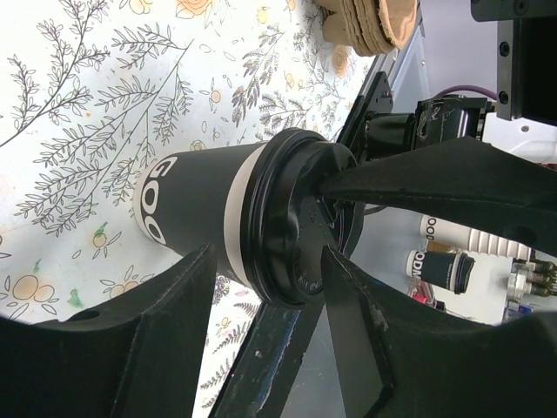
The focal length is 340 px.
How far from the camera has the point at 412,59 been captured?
0.599 m

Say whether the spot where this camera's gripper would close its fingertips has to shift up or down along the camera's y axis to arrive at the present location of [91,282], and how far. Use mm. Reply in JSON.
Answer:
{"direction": "down", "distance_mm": 24}

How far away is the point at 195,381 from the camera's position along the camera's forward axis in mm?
113

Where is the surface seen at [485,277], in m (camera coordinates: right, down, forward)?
(1.288, 0.393, 2.039)

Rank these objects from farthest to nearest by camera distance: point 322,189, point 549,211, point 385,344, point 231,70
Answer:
point 231,70 → point 322,189 → point 549,211 → point 385,344

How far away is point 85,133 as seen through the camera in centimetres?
18.7

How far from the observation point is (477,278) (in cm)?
204.5

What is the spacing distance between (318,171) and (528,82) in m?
0.091

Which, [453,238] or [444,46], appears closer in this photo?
[444,46]

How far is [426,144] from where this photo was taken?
1.294 feet

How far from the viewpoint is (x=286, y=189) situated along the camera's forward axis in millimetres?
137

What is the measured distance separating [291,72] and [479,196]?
25.1 centimetres

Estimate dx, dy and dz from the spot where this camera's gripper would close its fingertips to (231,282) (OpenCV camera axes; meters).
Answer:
(-0.033, 0.044, 0.150)

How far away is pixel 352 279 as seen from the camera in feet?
0.333

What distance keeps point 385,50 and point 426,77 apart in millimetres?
420

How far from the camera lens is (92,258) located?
20.0 cm

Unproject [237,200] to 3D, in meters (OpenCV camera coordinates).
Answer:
(-0.014, -0.005, 0.143)

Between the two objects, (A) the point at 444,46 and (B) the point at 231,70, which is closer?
(B) the point at 231,70

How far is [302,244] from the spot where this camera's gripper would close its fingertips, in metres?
0.016

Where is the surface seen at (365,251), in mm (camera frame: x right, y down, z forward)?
(150, 63, 548)

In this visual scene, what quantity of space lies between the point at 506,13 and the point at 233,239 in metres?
0.134

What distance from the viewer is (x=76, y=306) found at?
19.5cm

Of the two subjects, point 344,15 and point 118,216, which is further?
point 344,15

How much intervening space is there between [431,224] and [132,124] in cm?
75.2

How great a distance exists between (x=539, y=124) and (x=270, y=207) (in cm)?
35.0

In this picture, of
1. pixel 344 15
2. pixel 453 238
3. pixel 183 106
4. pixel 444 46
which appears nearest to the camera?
pixel 183 106

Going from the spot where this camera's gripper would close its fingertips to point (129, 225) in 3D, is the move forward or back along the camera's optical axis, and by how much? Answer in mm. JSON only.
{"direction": "forward", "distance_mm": 66}
